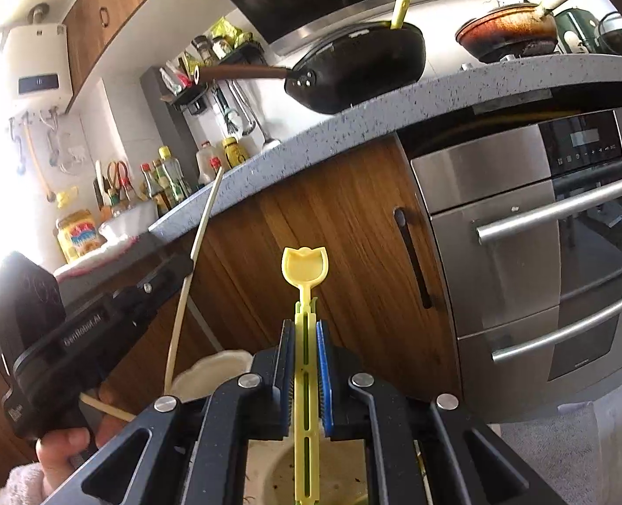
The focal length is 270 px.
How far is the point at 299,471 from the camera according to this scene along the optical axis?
0.072 meters

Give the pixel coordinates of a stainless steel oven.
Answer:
[547, 239]

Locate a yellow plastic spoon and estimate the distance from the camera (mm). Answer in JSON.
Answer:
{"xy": [305, 309], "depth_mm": 127}

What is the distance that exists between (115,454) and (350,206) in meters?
0.346

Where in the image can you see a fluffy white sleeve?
(13, 493)

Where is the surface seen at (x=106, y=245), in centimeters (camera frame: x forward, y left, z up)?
(35.7, 34.2, 1.5)

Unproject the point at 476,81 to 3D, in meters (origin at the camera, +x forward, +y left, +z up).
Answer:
(0.216, -0.188, 0.195)

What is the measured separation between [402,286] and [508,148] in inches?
9.65

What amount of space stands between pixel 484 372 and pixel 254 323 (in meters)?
0.443

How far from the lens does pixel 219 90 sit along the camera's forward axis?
812 millimetres

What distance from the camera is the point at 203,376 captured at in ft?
0.554

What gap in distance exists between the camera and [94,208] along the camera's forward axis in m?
0.717

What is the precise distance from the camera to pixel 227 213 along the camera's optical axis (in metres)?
0.408

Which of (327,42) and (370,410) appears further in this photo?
(327,42)

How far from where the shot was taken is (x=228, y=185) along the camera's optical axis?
1.181 ft

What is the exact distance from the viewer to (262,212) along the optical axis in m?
0.392

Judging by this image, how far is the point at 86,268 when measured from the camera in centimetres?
30.7

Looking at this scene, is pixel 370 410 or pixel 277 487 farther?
pixel 277 487

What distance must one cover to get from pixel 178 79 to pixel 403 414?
1074 millimetres
